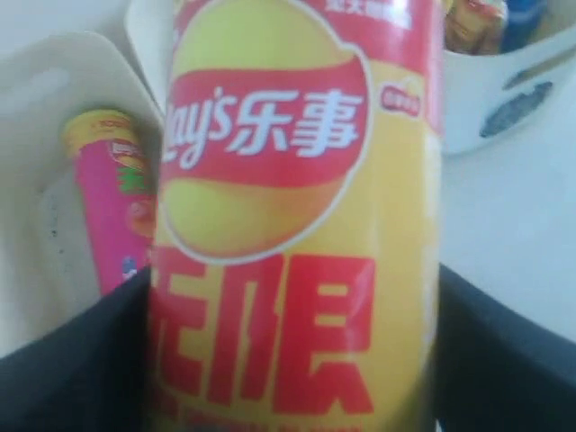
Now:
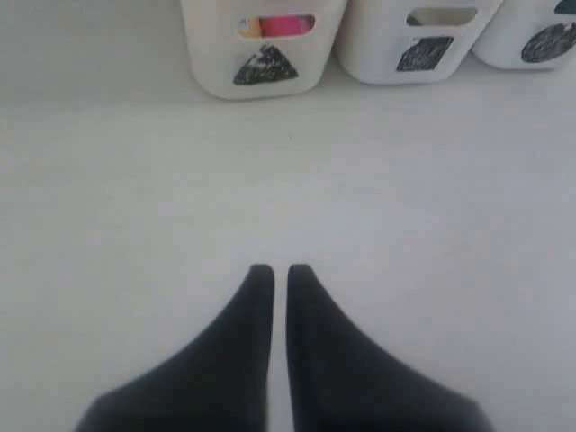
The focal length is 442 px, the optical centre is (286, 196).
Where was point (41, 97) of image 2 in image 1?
out of view
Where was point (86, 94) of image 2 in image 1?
out of view
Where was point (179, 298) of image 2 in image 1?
out of view
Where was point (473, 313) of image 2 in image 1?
out of view
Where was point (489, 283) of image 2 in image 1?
out of view
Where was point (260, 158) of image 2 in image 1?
out of view
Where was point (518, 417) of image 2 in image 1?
out of view
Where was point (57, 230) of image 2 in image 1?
out of view
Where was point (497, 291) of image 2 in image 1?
out of view
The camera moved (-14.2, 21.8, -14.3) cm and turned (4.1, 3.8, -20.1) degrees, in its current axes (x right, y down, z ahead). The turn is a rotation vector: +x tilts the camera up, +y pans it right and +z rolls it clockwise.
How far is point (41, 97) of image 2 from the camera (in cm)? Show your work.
Match in image 1: out of view, so can't triangulate
Estimated depth: about 48.8 cm
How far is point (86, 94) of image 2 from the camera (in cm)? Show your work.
Match in image 1: out of view, so can't triangulate
Estimated depth: about 49.5 cm
